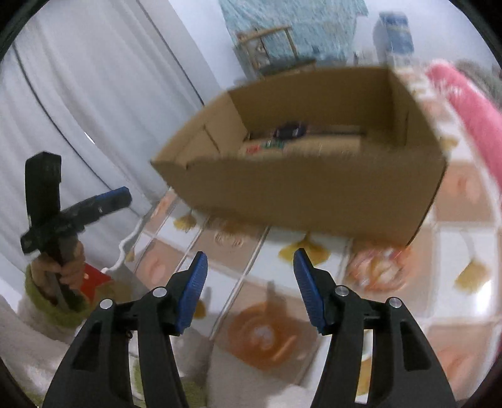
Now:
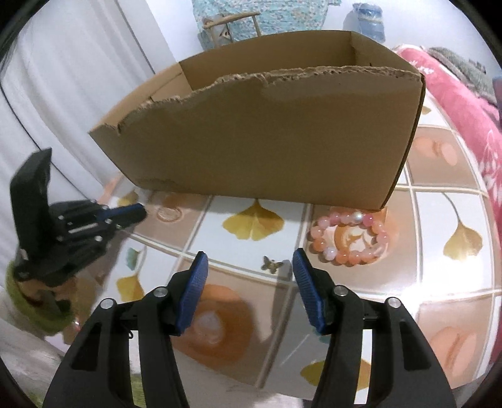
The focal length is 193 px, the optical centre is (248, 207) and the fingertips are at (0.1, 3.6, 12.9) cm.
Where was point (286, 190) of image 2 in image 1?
[333, 228]
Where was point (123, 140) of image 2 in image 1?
[188, 175]
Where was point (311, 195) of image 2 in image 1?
[353, 230]
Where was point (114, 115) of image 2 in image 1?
[171, 145]
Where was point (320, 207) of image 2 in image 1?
[359, 241]
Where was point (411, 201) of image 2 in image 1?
[434, 237]
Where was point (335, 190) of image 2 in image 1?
[372, 230]
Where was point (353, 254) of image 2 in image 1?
[381, 282]
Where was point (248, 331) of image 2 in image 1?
[293, 340]
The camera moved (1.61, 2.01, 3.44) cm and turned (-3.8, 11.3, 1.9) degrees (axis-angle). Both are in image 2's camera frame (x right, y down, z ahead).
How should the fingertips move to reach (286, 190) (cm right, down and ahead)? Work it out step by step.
In image 1: (333, 228)
Lens distortion: too large to triangulate
Estimated depth ≈ 15.1 cm
Right of the camera = (x − centre x) × depth ÷ focal length = (286 − 248) × 15.1 ÷ 193 = 3.0 cm
Down from the camera = (y − centre y) × depth ÷ focal length = (190 − 207) × 15.1 ÷ 193 = -1.3 cm
From the fingertips = (right, down, depth) − fingertips = (3.0, -1.3, 15.1) − (0.1, 3.6, 12.9) = (2.9, -4.9, 2.2) cm
Is that point where the fingertips would close? no
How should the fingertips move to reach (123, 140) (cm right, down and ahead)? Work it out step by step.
In image 1: (188, 175)
Lens distortion: too large to triangulate
Estimated depth ≈ 14.8 cm
Right of the camera ≈ -11.9 cm
Down from the camera ≈ -6.4 cm
From the fingertips = (right, down, depth) − fingertips = (-11.9, -6.4, 14.8) − (0.1, 3.6, 12.9) = (-12.0, -10.0, 1.9) cm
Is that point where the fingertips would close? no
